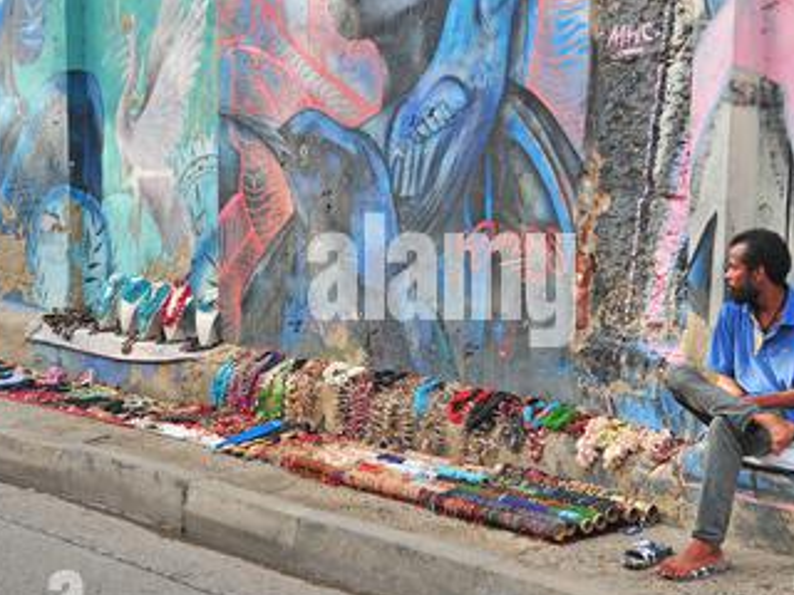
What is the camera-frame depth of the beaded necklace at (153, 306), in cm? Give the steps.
Edges: (164, 282), (142, 336)
Real size across the line of sight ≈ 35.6 cm
Size in the image = √((164 − 142)² + (336 − 282)²) = 58 px
Focal length ≈ 1400 px
Depth = focal length × real size ÷ size in the image = 1400 × 35.6 ÷ 58 = 859.3 cm
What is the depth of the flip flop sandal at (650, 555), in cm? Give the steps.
Edges: (622, 553), (673, 553)
Real size across the line of sight ≈ 18.9 cm
Size in the image = 673 − 622 = 51 px
Depth = focal length × real size ÷ size in the image = 1400 × 18.9 ÷ 51 = 518.8 cm
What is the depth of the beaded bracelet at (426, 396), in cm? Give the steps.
Edges: (439, 378), (414, 415)
Real size across the line of sight ≈ 21.5 cm
Size in the image = √((439 − 414)² + (415 − 378)²) = 45 px
Depth = focal length × real size ÷ size in the image = 1400 × 21.5 ÷ 45 = 668.9 cm
